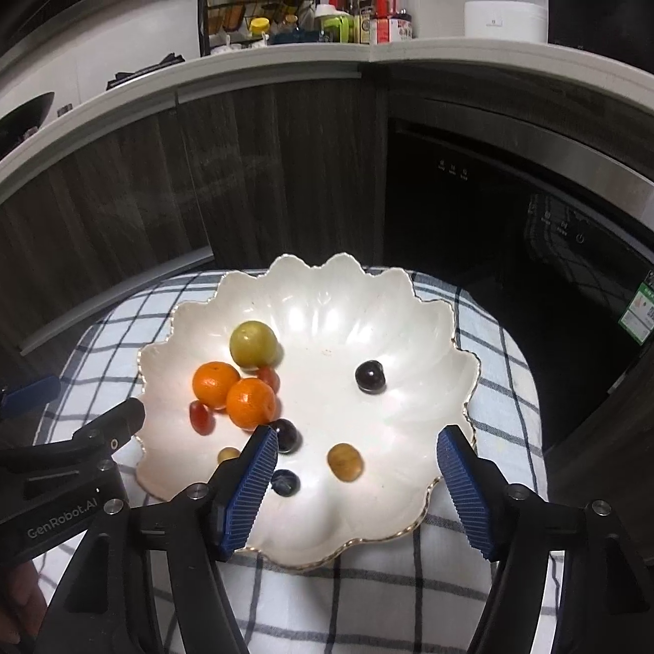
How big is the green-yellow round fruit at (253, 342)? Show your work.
Real span ≈ 4.6 cm
Edges: (249, 320), (259, 369)
Span in pixels = sqrt((259 - 249)^2 + (369 - 320)^2) = 50 px
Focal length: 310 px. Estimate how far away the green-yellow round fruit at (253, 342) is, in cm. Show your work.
Distance from the camera = focal length * real span / span in pixels = 310 * 4.6 / 50 = 28.5 cm
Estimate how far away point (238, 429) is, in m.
0.255
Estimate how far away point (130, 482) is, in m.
0.215
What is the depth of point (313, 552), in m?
0.151
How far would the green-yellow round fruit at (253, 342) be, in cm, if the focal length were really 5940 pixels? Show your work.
Distance from the camera = focal length * real span / span in pixels = 5940 * 4.6 / 50 = 546.5 cm
